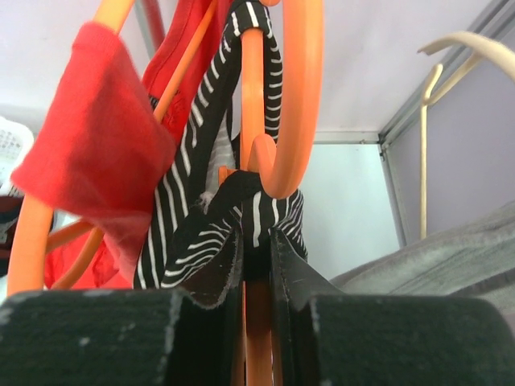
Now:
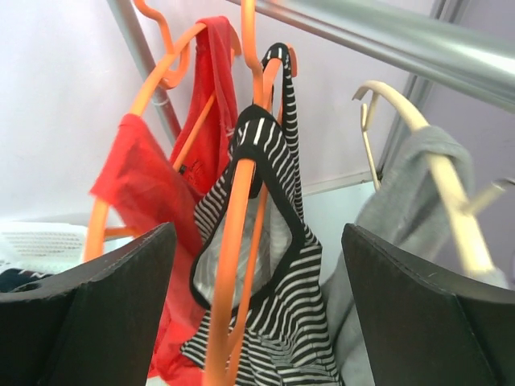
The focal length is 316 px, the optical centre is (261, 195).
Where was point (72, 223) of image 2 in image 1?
[10, 116]
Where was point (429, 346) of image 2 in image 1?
on the gripper
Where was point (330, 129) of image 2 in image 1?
[349, 74]
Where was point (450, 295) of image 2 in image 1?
on the gripper
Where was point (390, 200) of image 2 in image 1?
[474, 257]
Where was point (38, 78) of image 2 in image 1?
out of view
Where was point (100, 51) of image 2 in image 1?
out of view
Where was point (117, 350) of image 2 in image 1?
on the gripper
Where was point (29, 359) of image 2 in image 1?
on the gripper
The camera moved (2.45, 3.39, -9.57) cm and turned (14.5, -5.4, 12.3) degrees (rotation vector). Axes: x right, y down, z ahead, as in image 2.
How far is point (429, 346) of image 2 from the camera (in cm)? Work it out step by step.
Same point in image 1: it moves with the camera, so can't triangulate
Estimated depth ~ 7.3 cm
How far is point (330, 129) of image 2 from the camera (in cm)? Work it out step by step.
Same point in image 1: (349, 74)
Lens distortion: small
Corrected for the turn = (349, 74) rotated by (-14.5, 5.4, -12.3) degrees = (356, 139)
Disparity in x = 356 - 330 = 26 px
Pixels from centre = 356 - 261 = 95 px
Depth = (focal length * move right - pixels from centre * move ahead) / disparity = (316 * 2.45 - 95 * (-9.57)) / 26 = (774.2 - (-909.15)) / 26 = 1683.35 / 26 = 64.7 cm
